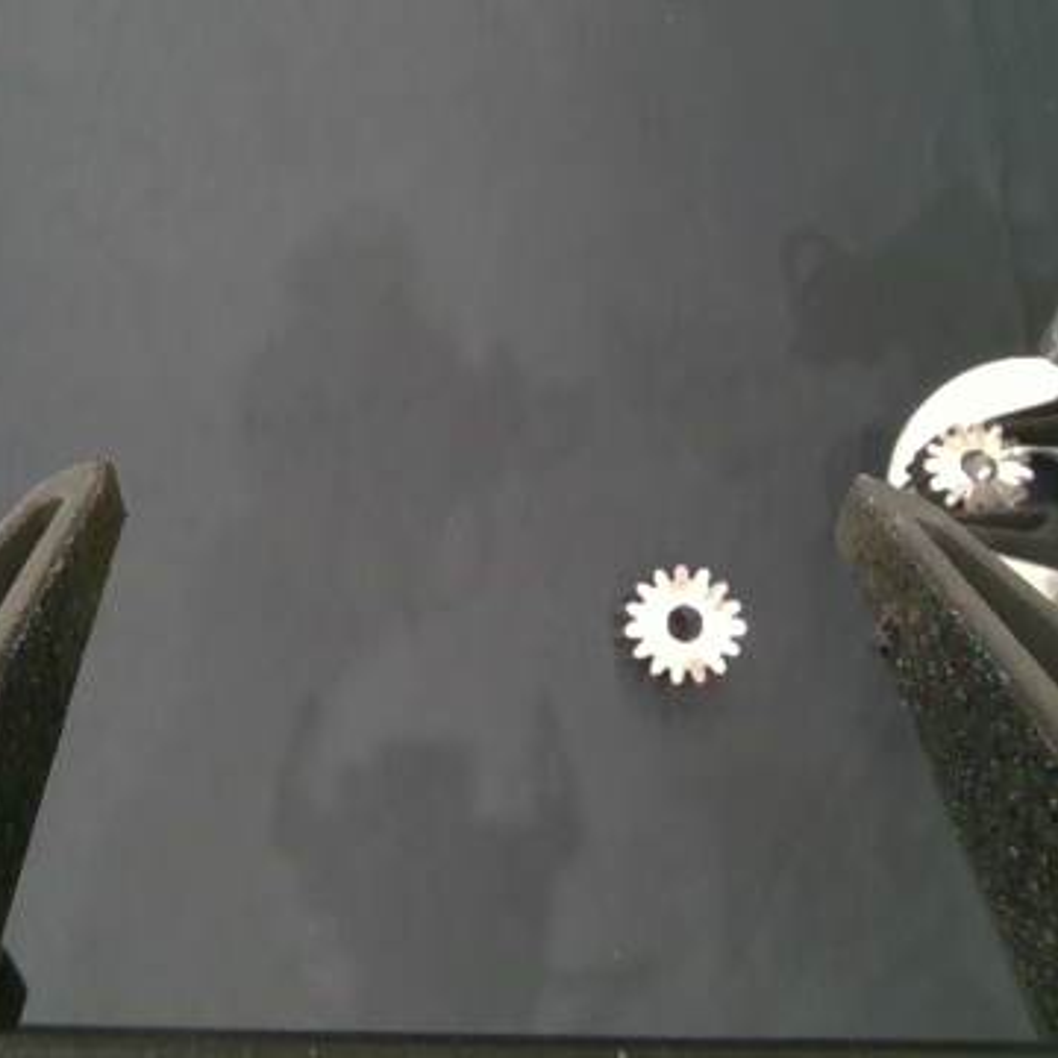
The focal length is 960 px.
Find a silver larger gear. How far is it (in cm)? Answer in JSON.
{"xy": [686, 627], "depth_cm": 43.2}
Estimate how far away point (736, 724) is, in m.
0.429
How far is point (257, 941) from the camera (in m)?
0.416
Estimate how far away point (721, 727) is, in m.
0.428
